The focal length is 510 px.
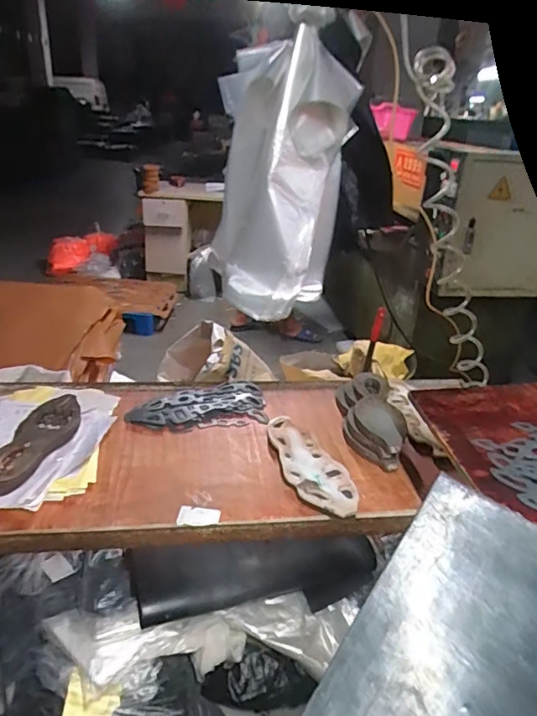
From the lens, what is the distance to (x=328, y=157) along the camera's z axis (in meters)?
0.909

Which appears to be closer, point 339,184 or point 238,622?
point 339,184

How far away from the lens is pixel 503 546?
0.426m

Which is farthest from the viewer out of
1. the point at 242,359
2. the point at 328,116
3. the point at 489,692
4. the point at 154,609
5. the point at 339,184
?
the point at 242,359

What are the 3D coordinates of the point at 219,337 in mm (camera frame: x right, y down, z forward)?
(-197, -82, 2044)

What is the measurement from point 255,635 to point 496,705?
891 millimetres

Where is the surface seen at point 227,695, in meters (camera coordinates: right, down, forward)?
(-0.089, 0.735, 1.108)

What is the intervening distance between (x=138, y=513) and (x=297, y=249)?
544mm

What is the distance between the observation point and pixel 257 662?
3.770ft

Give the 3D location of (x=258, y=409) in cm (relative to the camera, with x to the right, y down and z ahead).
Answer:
(-2.3, 12.3, 121.7)

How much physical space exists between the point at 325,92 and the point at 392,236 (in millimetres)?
1265

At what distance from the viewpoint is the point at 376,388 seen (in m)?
1.217

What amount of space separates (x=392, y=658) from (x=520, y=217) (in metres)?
1.674

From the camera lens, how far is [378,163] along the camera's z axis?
115.6 cm

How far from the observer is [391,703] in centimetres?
38.9

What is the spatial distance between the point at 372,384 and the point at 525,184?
38.23 inches

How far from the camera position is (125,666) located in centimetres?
107.3

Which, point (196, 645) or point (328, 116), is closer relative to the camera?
point (328, 116)

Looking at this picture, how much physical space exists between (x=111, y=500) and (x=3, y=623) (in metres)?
0.485

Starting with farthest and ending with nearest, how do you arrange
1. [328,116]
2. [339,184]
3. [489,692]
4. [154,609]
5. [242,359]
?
[242,359]
[154,609]
[339,184]
[328,116]
[489,692]

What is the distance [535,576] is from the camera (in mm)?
410

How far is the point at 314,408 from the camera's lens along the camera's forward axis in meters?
1.266

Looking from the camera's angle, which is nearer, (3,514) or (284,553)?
(3,514)
